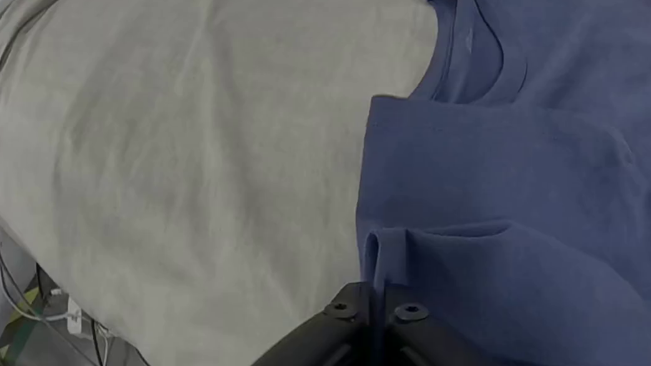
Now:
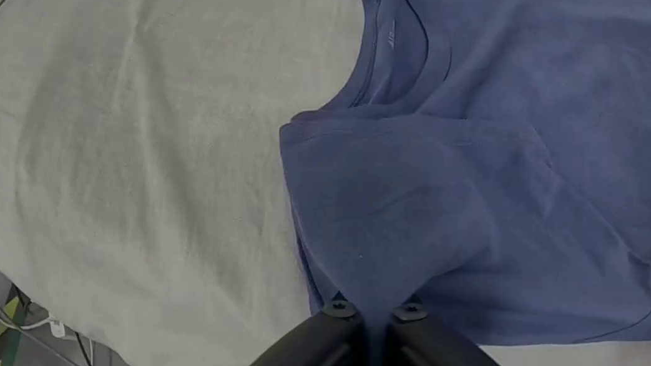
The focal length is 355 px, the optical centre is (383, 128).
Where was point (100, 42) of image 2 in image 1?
[167, 31]
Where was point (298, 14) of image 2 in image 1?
[373, 20]
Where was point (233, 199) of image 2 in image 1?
[298, 186]
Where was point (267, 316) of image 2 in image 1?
hidden
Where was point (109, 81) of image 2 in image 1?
[174, 65]
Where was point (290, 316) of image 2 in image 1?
hidden
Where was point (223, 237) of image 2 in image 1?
[283, 224]
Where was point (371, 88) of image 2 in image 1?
[449, 88]
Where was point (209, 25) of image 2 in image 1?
[282, 24]
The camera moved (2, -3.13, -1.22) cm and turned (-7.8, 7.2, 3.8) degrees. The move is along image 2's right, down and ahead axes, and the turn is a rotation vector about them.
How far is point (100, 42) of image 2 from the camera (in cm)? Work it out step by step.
Match in image 1: (167, 31)
Lens distortion: too large to triangulate
Depth by eye ≈ 24.9 cm
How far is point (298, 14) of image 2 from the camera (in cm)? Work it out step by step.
Match in image 1: (373, 20)
Lens distortion: too large to triangulate
Depth by eye ≈ 28.3 cm
